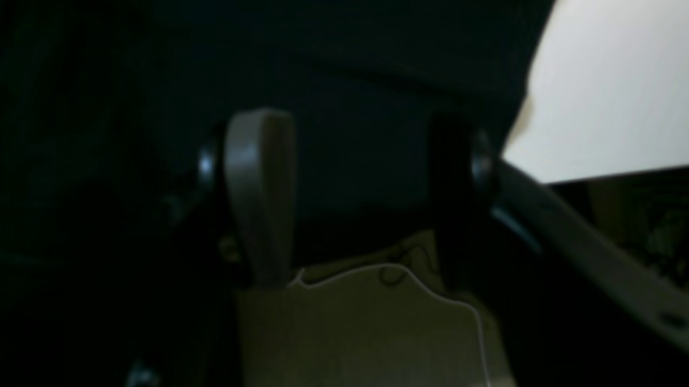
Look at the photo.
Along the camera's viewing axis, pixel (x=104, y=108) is 0.138 m out.
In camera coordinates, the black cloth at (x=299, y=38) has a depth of 0.151 m.
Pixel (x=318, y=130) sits 0.153 m from the camera.
